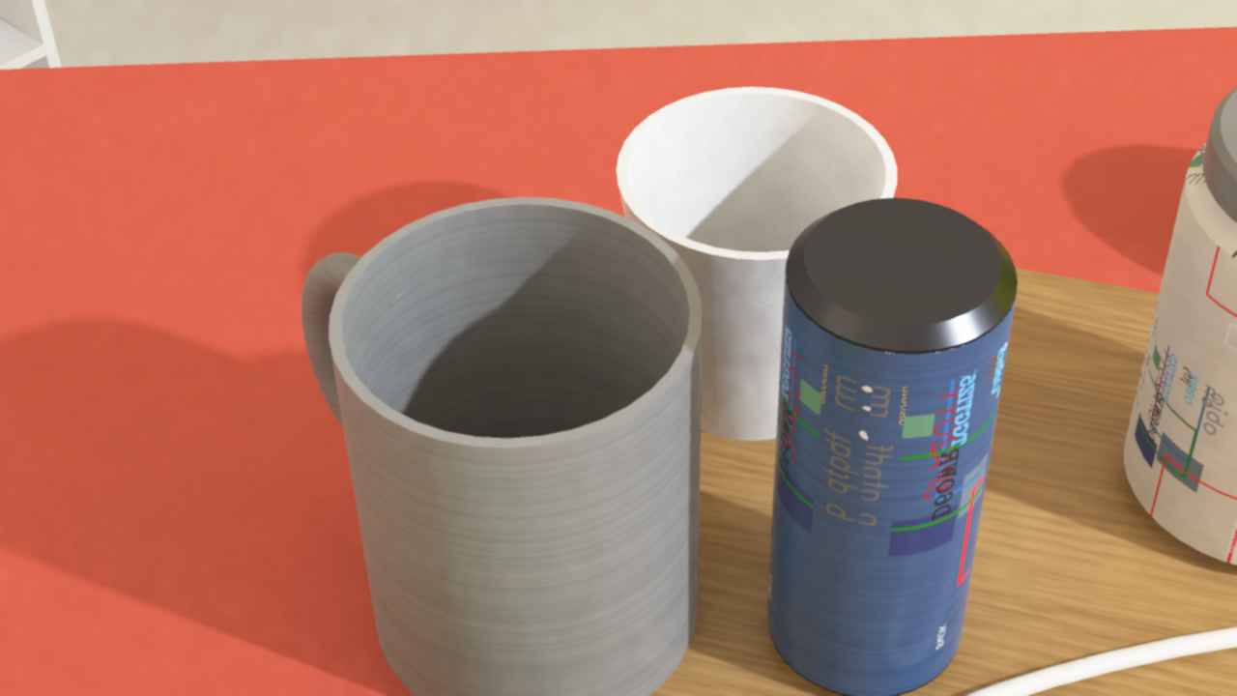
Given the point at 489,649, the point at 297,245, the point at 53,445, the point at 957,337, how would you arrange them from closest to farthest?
1. the point at 957,337
2. the point at 489,649
3. the point at 53,445
4. the point at 297,245

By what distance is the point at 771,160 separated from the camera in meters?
0.590

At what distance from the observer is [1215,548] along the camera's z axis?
1.770ft

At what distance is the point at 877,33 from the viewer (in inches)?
88.15

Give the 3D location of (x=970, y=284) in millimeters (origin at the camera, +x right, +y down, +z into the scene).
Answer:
(79, -14, 435)

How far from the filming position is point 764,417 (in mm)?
578

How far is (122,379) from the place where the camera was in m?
0.612

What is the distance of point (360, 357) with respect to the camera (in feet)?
1.610

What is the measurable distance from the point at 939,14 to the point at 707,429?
1.763 meters

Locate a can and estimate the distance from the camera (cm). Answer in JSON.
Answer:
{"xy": [883, 440], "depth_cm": 44.5}

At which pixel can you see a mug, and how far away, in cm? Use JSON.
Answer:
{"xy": [524, 517], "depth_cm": 45.1}

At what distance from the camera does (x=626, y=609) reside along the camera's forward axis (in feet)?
1.597

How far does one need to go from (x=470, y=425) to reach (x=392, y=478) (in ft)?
0.302

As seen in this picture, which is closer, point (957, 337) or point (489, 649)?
point (957, 337)

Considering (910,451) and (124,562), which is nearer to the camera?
(910,451)

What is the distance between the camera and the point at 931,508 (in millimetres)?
462

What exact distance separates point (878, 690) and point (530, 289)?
0.462ft

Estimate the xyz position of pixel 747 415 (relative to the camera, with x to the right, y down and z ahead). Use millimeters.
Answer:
(39, 20, 577)

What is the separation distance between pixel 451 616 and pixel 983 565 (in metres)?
0.160
